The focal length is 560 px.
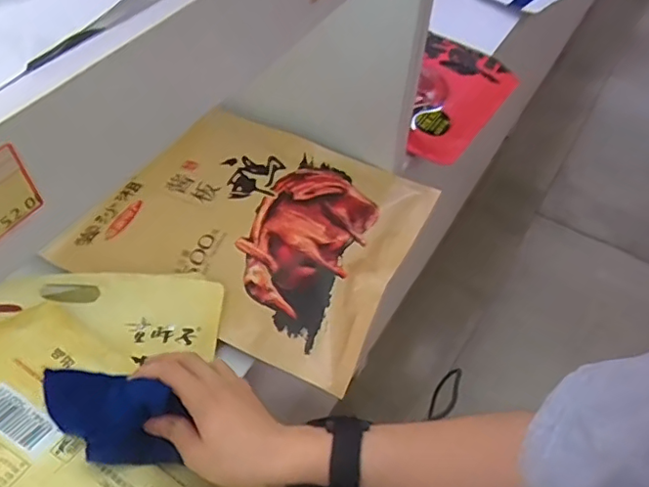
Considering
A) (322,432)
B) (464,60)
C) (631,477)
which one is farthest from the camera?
(464,60)

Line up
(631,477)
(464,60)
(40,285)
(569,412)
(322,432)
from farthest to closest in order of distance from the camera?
(464,60)
(40,285)
(322,432)
(569,412)
(631,477)

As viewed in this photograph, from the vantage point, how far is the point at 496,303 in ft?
5.098

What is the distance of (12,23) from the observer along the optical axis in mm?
245

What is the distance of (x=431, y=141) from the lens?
0.815 metres

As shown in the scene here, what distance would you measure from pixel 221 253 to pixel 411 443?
1.023 ft

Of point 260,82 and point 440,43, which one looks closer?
point 260,82

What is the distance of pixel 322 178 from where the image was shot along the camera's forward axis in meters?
0.726

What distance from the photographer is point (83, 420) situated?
48.6cm

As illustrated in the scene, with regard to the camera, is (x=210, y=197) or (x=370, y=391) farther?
(x=370, y=391)

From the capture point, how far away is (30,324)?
53.7 cm

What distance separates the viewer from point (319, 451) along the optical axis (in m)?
0.445

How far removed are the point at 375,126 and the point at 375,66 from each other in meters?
0.099

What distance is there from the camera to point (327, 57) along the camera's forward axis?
0.702 meters

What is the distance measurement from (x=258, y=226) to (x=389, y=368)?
0.906 m

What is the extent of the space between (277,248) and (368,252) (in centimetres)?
10.8

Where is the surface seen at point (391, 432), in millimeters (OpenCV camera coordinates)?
(54, 153, 452)

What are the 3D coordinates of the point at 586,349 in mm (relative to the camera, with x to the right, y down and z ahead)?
(649, 262, 1373)

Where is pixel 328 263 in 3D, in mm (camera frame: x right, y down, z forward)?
(5, 22, 631)

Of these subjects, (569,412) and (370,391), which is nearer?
(569,412)

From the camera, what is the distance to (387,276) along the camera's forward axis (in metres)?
0.668

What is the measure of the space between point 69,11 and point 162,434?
348mm

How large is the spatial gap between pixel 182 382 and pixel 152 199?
0.993ft
